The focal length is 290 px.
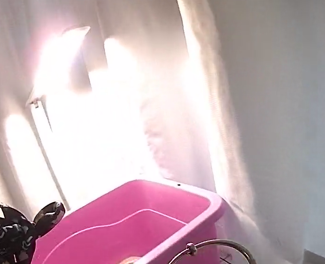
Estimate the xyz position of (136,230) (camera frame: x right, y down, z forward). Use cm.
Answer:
(-5.3, 18.4, 52.9)

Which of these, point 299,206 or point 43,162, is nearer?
point 299,206

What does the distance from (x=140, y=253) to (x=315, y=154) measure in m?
0.38

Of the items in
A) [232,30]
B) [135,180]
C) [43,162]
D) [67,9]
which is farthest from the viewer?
[43,162]

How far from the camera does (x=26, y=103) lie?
0.63 m

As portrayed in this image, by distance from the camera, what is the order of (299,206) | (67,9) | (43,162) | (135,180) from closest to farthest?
(299,206) < (135,180) < (67,9) < (43,162)

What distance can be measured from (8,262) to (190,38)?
0.25m

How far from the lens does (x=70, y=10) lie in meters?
0.58

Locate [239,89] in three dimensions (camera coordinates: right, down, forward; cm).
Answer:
(6.8, -4.1, 25.7)

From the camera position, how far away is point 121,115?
50.8 centimetres

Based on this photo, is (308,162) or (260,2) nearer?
(260,2)

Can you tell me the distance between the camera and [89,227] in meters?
0.49

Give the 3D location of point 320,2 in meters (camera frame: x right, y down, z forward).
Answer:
(0.147, -0.143, 0.243)

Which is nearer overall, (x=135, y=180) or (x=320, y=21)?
(x=320, y=21)

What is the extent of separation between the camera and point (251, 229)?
32.0 cm

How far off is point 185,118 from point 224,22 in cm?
24.0

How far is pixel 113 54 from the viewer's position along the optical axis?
45.9 centimetres

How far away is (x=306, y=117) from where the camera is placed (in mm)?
297

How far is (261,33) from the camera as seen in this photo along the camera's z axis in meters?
0.24

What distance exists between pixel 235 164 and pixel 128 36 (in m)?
0.26

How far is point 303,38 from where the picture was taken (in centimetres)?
27.1

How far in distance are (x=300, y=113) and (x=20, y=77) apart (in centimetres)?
58.4

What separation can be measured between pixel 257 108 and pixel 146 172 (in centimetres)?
30.6
